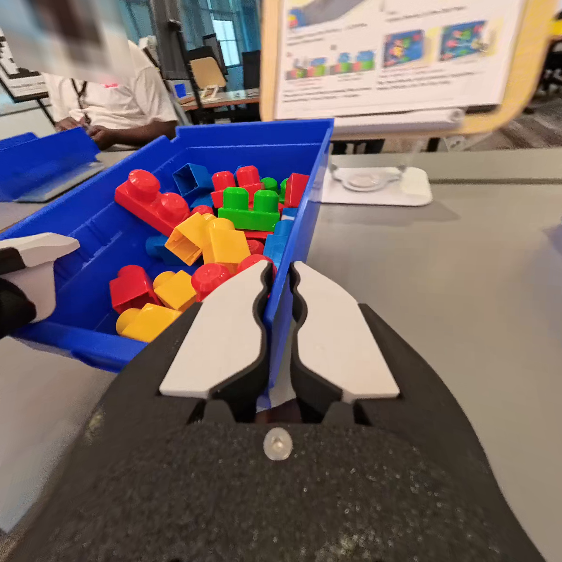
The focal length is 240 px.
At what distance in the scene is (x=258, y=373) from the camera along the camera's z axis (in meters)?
0.071

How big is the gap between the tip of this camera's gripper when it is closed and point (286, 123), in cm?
22.5

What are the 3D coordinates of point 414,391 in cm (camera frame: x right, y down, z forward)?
(3.6, 3.0, 6.3)

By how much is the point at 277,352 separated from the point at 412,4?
0.437 meters

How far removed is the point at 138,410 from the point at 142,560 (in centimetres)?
2.9

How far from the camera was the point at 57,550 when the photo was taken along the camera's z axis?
0.037 m

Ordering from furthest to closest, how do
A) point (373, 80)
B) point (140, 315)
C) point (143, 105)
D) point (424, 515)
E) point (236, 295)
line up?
point (143, 105)
point (373, 80)
point (140, 315)
point (236, 295)
point (424, 515)

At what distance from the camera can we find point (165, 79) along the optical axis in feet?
2.958

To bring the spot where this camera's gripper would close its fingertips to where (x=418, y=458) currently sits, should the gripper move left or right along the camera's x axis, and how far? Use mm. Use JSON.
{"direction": "right", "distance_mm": 28}

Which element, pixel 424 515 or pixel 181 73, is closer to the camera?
pixel 424 515

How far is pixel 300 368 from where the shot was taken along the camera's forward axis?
0.070m

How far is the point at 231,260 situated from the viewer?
188 millimetres

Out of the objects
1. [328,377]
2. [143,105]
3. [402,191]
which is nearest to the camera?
[328,377]

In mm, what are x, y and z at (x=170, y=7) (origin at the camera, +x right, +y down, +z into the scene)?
(-405, -1005, 867)

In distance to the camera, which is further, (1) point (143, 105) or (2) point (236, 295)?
(1) point (143, 105)

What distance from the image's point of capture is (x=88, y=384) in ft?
0.765

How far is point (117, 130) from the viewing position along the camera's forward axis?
99.8 centimetres

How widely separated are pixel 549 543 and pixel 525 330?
0.508 ft

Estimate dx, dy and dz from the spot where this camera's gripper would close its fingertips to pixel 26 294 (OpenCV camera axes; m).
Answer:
(-0.175, 0.019, 0.019)

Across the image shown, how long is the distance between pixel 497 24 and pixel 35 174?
0.937 metres

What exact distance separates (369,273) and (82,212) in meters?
0.308

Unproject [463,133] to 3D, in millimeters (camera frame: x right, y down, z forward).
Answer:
(232, -188, 300)

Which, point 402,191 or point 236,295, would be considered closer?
point 236,295

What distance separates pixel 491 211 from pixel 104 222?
512 millimetres

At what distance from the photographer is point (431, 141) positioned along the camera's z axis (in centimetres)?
213.3

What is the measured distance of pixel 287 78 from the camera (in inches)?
13.76

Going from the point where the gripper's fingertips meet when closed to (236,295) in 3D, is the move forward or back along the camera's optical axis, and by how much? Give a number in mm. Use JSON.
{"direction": "back", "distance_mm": 46}
